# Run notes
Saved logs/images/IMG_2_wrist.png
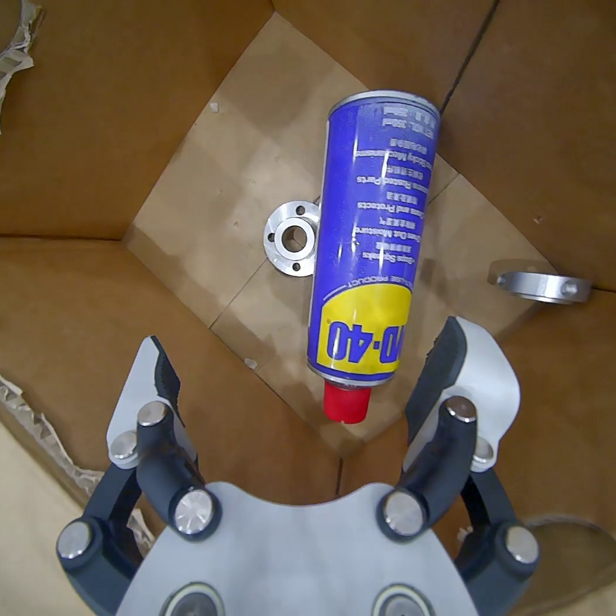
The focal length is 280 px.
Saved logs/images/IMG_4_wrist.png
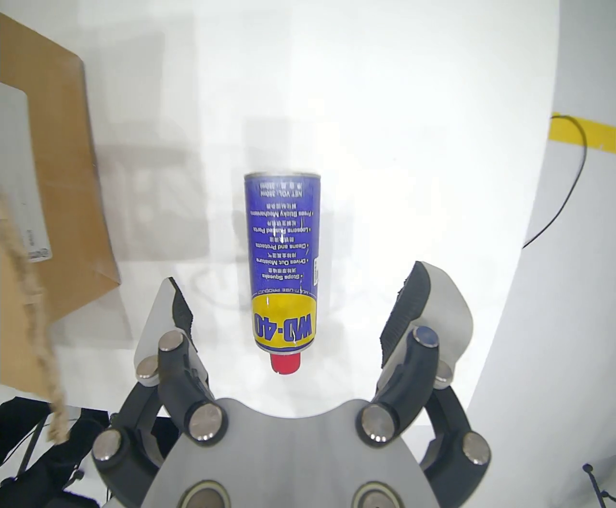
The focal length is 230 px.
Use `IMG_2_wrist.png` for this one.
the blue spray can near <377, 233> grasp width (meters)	0.060
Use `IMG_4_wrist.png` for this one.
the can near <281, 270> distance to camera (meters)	0.199
